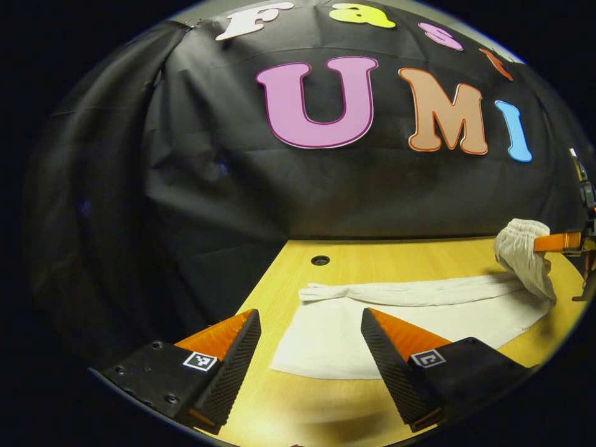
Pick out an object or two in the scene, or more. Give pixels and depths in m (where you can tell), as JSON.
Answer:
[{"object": "table", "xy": [298, 410]}, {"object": "trousers", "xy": [409, 310], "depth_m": 0.298}]

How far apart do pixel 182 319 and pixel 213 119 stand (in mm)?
830

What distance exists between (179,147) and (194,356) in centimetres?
61.8

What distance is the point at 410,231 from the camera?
0.54 meters

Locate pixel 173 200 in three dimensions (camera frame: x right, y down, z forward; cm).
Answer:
(-39.7, -8.3, 54.0)

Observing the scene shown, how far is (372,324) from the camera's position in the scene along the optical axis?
11.3cm

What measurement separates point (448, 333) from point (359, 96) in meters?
0.61

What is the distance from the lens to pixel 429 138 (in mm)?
403

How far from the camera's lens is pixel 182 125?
45.3 cm

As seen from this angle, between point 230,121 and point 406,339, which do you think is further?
point 230,121

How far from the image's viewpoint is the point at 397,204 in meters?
0.51

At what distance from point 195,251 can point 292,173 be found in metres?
0.44

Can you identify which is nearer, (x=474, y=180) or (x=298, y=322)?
(x=298, y=322)

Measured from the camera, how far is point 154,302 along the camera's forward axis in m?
0.52

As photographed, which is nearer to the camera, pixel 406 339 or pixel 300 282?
pixel 406 339

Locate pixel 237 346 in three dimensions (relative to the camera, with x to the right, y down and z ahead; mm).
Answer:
(-36, 80, 90)

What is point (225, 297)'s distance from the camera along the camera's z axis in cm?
72.3

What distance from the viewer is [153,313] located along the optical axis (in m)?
0.50
